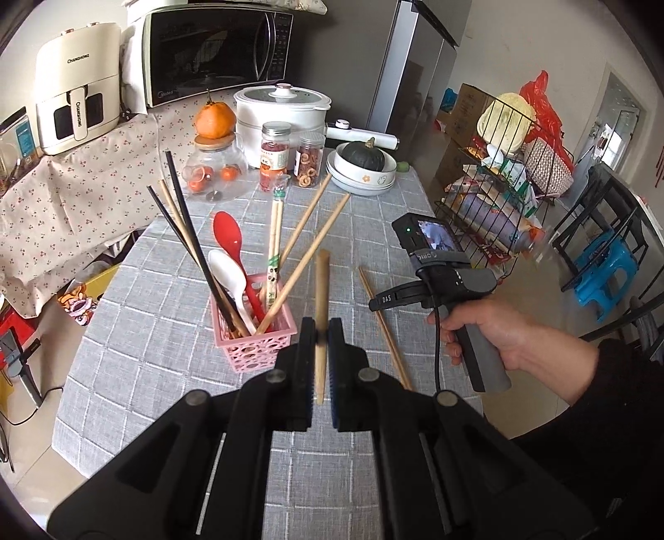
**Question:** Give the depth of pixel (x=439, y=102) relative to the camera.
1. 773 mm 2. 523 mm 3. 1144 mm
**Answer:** 3

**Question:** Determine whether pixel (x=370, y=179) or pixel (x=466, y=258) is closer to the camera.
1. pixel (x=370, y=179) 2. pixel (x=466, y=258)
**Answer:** 2

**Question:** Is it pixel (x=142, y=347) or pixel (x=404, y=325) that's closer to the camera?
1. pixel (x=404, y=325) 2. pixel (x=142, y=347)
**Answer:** 2

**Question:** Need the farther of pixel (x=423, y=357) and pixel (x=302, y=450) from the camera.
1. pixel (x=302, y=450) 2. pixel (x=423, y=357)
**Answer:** 2

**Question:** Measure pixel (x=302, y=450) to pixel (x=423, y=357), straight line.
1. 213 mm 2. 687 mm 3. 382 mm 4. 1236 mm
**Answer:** 1

